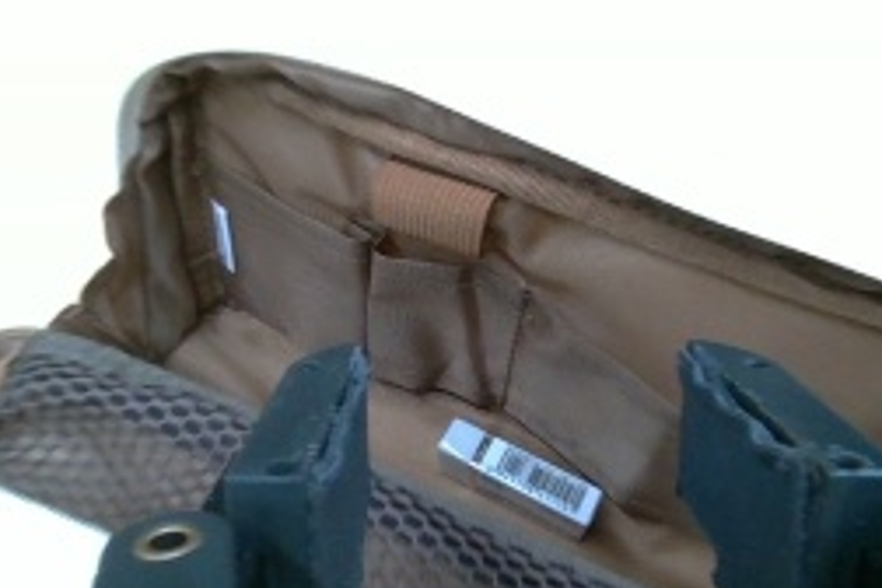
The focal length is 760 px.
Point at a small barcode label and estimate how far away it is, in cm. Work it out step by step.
Position in the image: (519, 474)
Edge pixels: (441, 439), (594, 515)
Span in the image = sqrt((594 - 441)^2 + (515 - 439)^2) = 171 px
Physical span ≈ 4.4 cm
Depth = focal length * physical span / span in the image = 760 * 4.4 / 171 = 19.6 cm
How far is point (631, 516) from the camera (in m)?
0.192
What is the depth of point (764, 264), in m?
0.136
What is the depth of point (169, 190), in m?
0.184
